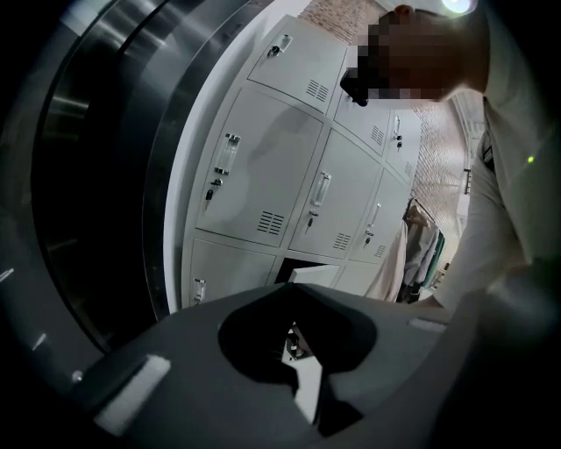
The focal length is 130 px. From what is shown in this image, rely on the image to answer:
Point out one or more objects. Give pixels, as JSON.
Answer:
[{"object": "bottom-row door", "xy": [308, 273]}]

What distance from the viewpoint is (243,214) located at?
1.177 ft

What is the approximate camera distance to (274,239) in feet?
1.33

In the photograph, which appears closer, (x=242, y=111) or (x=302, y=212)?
(x=242, y=111)

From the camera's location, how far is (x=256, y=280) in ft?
1.42

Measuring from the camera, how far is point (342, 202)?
45.4 cm

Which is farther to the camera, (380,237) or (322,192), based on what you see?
(380,237)

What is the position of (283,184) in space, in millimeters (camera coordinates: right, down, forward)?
(5, -100, 374)

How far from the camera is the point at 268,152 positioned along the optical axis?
338mm

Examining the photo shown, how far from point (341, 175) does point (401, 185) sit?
1.452 ft

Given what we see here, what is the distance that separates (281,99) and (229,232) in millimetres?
411

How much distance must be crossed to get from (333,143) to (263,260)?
1.475 ft

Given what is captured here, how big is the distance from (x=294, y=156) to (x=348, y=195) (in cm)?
24.8

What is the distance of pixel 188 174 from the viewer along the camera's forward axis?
307 mm

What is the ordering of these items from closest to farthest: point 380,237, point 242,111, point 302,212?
point 242,111, point 302,212, point 380,237

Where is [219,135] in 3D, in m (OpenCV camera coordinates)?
(-0.161, -0.216, 0.290)

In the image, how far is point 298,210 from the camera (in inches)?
15.95

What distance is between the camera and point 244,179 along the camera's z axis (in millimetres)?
338
